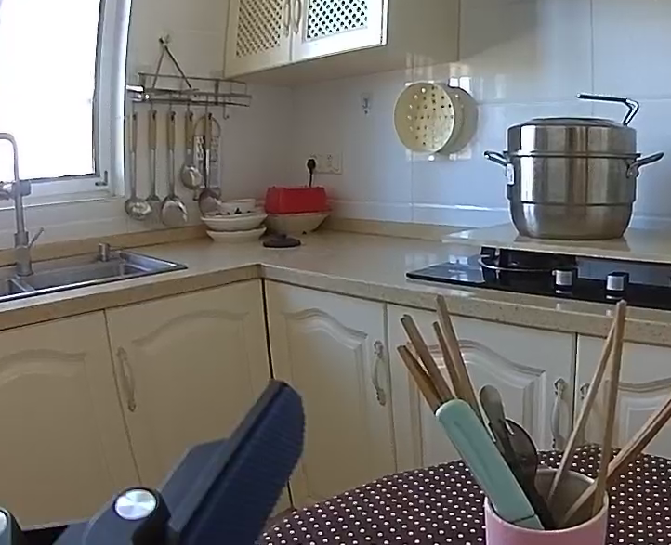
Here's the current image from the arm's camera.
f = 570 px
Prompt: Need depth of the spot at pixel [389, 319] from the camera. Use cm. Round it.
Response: approx. 115 cm

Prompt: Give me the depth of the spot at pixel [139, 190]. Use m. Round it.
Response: approx. 1.76 m

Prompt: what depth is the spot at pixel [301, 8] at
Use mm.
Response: approx. 1599 mm

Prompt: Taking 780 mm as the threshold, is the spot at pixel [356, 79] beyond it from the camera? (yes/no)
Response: yes

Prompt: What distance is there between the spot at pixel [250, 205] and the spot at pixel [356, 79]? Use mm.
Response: approx. 556 mm

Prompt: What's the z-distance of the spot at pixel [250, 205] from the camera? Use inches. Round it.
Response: approx. 75 in

